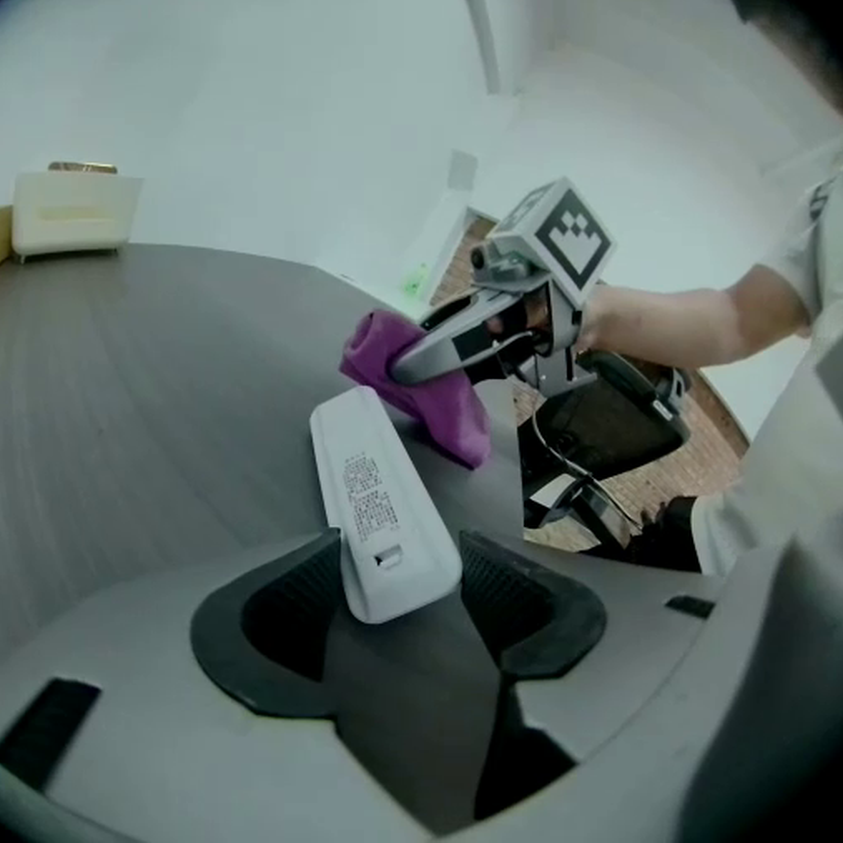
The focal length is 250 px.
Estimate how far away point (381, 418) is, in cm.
12.2
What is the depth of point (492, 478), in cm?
22.9
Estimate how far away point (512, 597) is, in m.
0.058
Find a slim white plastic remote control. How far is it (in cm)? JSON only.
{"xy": [399, 551], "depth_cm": 9.0}
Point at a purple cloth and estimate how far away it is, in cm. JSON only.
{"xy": [444, 404], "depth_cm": 20.1}
